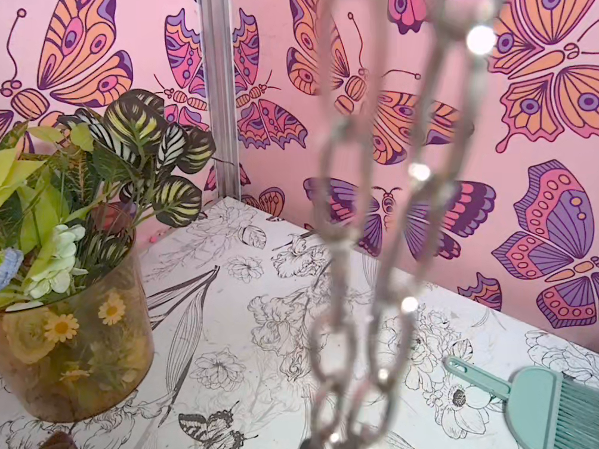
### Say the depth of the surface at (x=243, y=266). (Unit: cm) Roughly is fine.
65 centimetres

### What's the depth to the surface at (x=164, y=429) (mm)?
436 millimetres

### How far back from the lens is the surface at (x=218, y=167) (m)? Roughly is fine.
0.81 metres

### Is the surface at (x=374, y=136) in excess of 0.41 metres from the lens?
yes

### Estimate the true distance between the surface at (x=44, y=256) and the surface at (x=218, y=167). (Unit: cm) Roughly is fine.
46 centimetres

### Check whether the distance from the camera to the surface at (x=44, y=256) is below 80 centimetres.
yes

